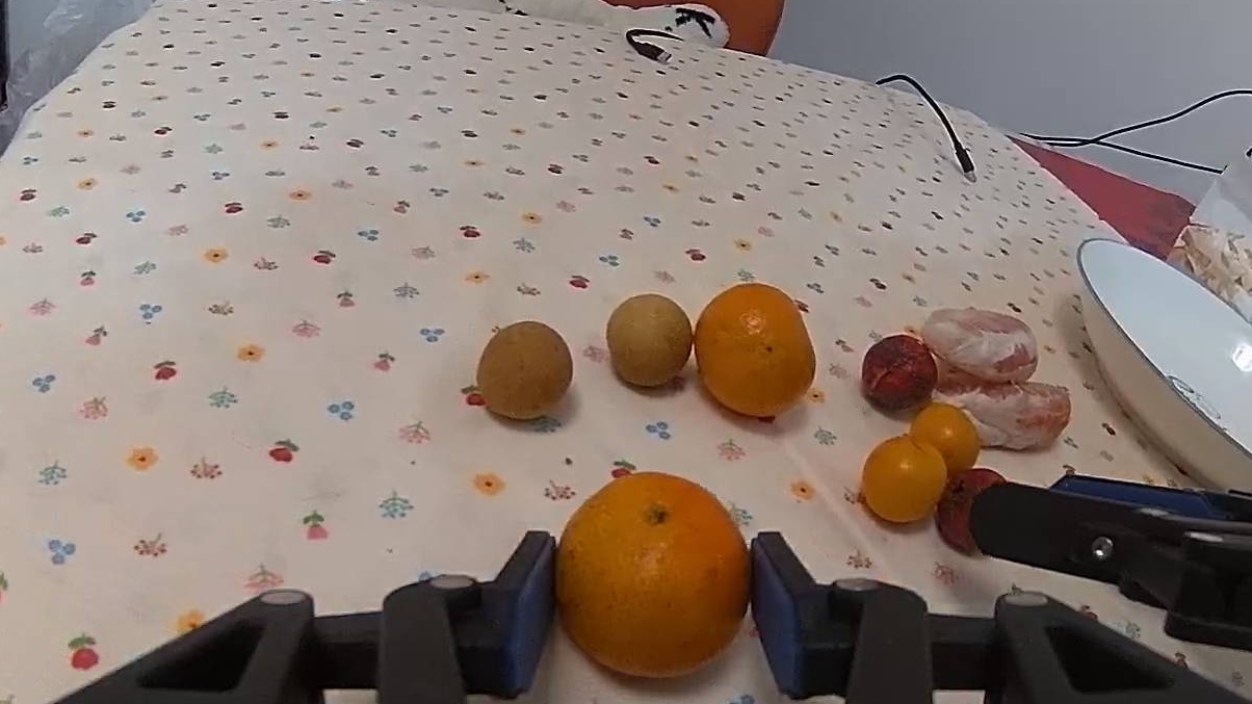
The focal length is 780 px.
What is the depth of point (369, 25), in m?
0.431
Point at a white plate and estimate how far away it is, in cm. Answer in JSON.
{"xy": [1224, 382], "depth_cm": 37.3}
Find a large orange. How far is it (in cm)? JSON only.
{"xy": [652, 555], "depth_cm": 13.9}
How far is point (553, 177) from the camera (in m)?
0.327
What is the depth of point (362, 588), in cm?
15.6
